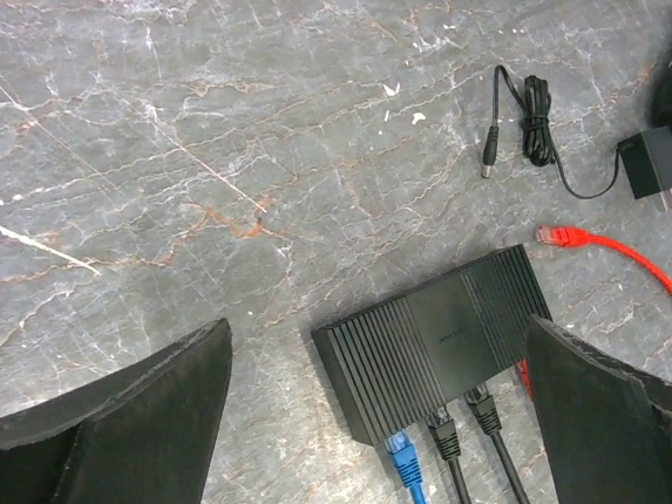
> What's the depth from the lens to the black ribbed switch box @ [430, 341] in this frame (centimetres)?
28.4
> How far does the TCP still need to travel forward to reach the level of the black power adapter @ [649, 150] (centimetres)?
23.1
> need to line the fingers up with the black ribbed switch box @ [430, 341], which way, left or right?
right
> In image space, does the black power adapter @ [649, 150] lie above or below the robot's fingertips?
above
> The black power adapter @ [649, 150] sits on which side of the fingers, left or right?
right
